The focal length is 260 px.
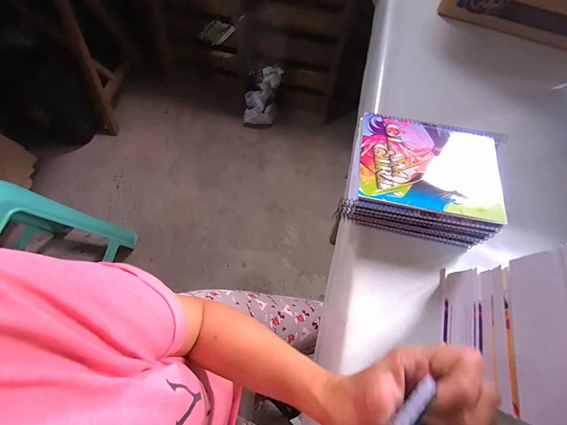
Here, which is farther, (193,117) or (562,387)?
(193,117)

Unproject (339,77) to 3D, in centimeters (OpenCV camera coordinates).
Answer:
(28.3, -69.0, 134.0)

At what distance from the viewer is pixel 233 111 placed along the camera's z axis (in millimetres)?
1725

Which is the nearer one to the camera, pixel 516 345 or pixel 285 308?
pixel 516 345

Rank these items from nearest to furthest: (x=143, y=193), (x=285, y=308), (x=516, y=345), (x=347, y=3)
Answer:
(x=516, y=345), (x=285, y=308), (x=347, y=3), (x=143, y=193)

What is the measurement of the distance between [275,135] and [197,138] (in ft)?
1.36

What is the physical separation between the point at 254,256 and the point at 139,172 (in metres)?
0.71

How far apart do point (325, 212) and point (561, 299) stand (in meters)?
1.05

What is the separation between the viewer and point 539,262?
24.7 centimetres

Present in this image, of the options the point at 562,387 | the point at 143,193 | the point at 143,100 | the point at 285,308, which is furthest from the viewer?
the point at 143,100

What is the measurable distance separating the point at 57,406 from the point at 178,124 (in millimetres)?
1471

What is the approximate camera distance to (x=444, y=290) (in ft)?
1.23

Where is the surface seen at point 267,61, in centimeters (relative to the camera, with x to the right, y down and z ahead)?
(-7.9, -75.9, 132.3)

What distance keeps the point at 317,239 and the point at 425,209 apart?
89.3cm

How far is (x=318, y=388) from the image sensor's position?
209 mm

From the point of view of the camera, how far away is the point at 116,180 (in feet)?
4.20

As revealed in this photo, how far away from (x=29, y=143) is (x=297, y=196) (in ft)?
4.41

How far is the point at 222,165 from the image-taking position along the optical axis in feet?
4.46

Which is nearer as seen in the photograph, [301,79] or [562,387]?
[562,387]

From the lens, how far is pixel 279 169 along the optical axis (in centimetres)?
134.8

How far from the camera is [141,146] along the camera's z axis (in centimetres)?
136.6

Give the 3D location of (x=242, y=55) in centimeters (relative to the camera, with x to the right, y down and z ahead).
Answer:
(-21.1, -81.5, 136.5)

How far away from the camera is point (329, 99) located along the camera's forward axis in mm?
1410
